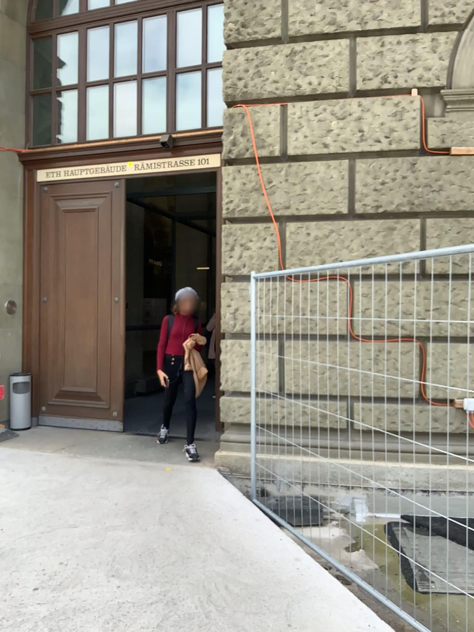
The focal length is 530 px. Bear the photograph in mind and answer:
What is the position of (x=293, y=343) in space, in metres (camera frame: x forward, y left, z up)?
(4.51, -0.47, -0.25)

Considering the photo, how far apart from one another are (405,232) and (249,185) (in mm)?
1367

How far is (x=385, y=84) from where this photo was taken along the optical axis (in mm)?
4438

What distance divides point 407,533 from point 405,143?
3.06 metres

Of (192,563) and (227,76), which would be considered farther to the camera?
(227,76)

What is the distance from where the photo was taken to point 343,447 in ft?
14.5

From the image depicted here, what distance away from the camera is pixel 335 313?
442 cm

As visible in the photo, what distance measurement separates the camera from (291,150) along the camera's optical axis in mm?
4523

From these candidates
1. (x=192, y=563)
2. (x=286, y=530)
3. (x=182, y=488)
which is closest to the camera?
(x=192, y=563)

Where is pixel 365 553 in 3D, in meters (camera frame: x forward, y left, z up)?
(3.65, -0.88, -1.65)

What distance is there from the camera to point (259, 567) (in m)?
2.98

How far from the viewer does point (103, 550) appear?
3156 millimetres

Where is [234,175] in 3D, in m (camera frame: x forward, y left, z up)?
(4.62, 0.03, 1.21)

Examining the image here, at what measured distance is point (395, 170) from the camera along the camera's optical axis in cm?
437

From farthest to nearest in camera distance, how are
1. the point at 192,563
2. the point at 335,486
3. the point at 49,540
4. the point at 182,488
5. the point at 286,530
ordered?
the point at 335,486 → the point at 182,488 → the point at 286,530 → the point at 49,540 → the point at 192,563

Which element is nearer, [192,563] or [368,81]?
[192,563]

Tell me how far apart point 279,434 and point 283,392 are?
0.36 m

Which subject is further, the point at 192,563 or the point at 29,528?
the point at 29,528

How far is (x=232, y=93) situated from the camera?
4637mm

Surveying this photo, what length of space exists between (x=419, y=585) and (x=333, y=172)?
10.2ft

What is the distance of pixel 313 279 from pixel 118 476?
230cm

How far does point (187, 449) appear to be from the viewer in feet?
16.3

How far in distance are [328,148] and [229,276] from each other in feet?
4.49
